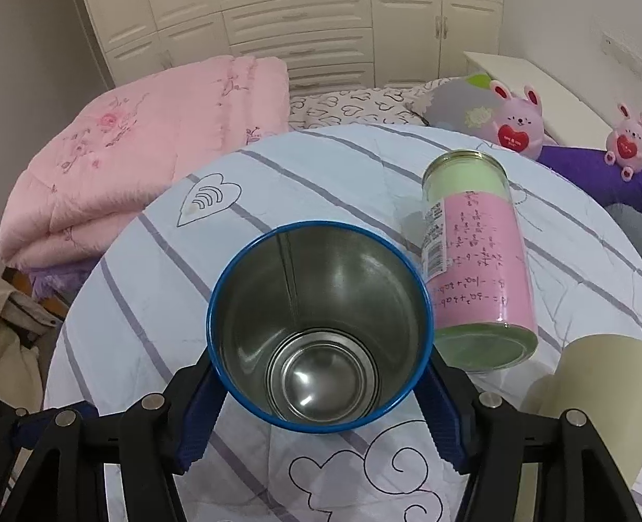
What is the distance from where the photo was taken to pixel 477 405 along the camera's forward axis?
7.1 cm

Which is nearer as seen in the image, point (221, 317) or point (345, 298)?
point (221, 317)

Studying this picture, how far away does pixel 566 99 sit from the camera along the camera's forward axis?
87.2cm

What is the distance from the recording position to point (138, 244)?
0.261 m

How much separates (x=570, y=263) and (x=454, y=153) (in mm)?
132

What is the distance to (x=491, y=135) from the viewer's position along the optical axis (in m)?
0.478

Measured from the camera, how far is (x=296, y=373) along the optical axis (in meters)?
0.133

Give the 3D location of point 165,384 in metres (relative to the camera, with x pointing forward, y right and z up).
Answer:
(0.182, -0.101, -0.081)

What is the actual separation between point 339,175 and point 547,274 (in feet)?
0.644

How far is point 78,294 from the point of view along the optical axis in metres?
0.237

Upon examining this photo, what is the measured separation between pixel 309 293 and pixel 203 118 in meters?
0.843

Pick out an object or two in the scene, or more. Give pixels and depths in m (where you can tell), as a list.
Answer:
- folded pink quilt (142,159): 0.667 m
- blue metal cup (319,326): 0.132 m
- cream cup (607,390)

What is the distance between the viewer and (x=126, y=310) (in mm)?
219

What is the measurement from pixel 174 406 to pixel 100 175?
0.789 meters

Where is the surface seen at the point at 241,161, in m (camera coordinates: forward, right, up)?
(0.313, -0.081, 0.102)

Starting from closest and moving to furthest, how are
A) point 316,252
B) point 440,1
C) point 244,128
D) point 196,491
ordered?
1. point 316,252
2. point 196,491
3. point 244,128
4. point 440,1

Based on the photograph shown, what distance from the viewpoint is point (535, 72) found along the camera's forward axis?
1043 millimetres
